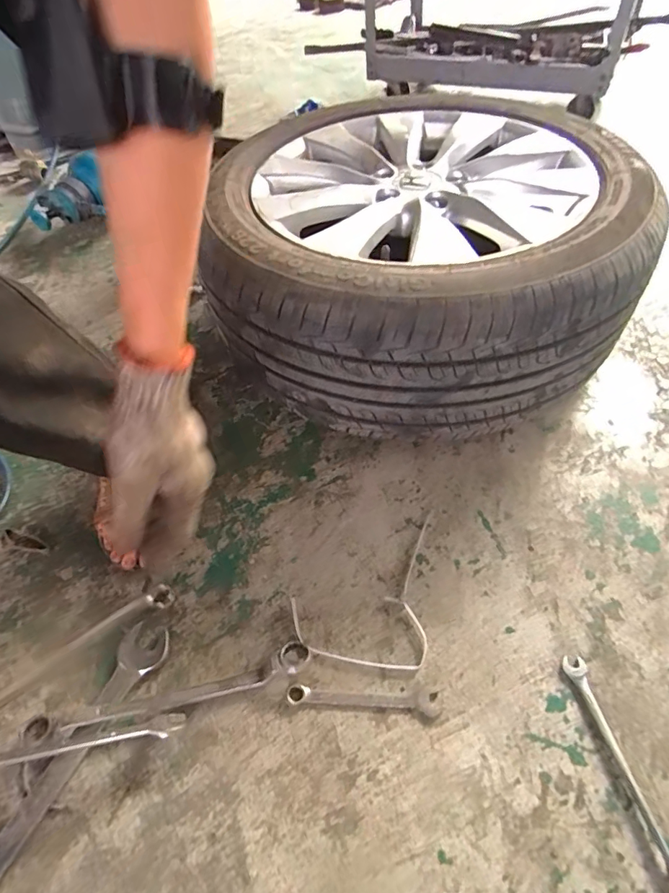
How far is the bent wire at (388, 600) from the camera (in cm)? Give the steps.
Edges: (423, 520), (423, 666)
Physical size parallel to the image plane ≈ 16.6 cm
Size in the image = 666 - 520 = 146 px
Focal length ≈ 460 px
Depth = focal length · physical size / size in the image = 460 · 16.6 / 146 = 52.3 cm
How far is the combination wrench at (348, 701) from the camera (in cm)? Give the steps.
Edges: (286, 690), (440, 705)
Physical size parallel to the image plane ≈ 15.1 cm
Size in the image = √((440 - 286)² + (705 - 690)²) = 155 px
Depth = focal length · physical size / size in the image = 460 · 15.1 / 155 = 44.8 cm
